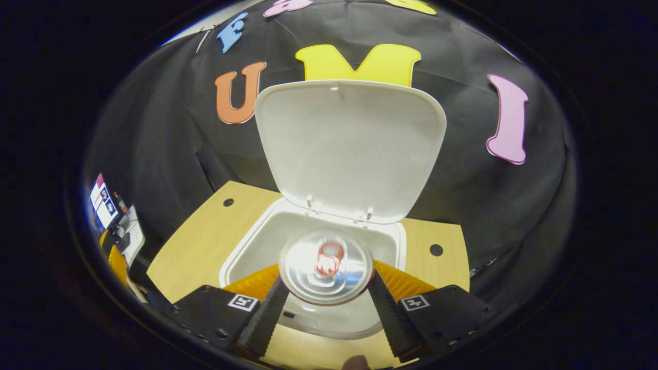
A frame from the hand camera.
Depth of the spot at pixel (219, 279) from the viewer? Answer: 13.3 centimeters
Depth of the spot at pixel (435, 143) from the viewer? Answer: 11.5 centimeters
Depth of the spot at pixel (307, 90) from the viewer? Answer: 11.8 centimeters
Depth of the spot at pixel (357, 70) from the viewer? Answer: 31.5 centimeters
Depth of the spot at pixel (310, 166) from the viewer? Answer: 19.0 centimeters
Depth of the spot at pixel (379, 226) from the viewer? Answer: 22.1 centimeters
